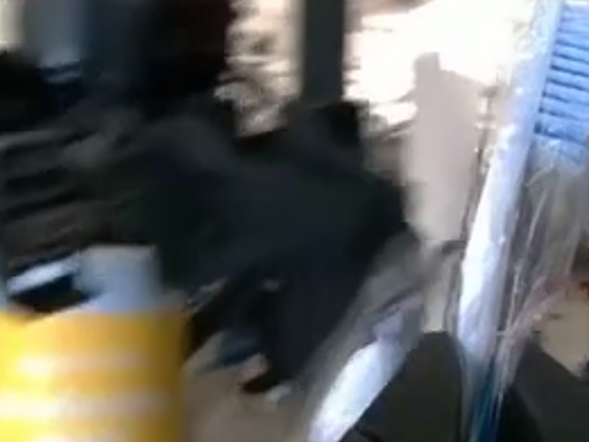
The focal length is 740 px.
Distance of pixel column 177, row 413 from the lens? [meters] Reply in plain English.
The depth is 0.42 m.
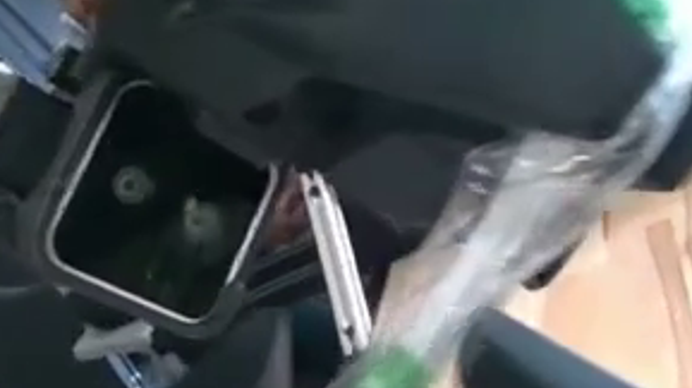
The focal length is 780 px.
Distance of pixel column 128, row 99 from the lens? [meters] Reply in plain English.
The depth is 0.16 m.
